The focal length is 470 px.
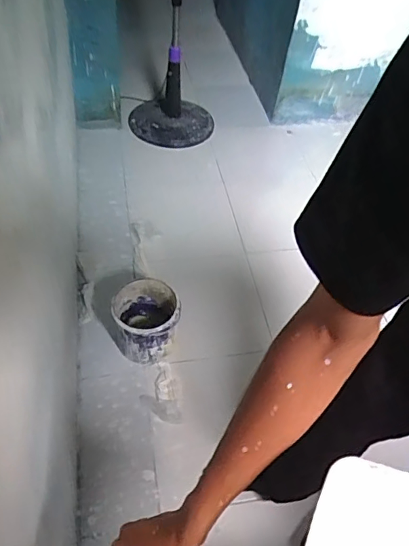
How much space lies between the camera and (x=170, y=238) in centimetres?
175.7

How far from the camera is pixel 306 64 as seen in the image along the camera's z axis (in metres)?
2.054

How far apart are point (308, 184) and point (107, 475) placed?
151.8cm

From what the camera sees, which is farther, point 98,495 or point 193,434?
point 193,434

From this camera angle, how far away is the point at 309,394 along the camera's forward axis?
0.452 m

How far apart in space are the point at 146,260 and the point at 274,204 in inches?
29.74

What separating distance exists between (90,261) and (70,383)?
0.430m

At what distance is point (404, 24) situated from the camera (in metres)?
2.068

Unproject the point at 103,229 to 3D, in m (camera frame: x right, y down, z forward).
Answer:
(-0.365, -0.155, 1.699)

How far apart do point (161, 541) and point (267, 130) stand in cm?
198.0

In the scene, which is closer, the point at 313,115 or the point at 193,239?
the point at 193,239

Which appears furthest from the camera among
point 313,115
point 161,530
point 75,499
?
point 313,115

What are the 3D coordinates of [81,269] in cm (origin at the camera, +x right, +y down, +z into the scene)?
(-40.8, -1.0, 155.7)

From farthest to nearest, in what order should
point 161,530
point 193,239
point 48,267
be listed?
point 193,239 > point 48,267 > point 161,530

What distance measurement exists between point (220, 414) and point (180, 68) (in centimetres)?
139.5

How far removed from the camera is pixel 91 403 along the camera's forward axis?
1.312 metres

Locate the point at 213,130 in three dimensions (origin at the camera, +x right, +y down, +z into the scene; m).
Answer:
(0.042, -0.693, 2.280)

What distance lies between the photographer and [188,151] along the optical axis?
2.223 m

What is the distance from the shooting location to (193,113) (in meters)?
2.216

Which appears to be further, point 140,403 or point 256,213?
point 256,213

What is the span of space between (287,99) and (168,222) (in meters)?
0.822

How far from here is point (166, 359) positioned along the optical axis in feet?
4.613

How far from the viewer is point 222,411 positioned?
4.394 ft
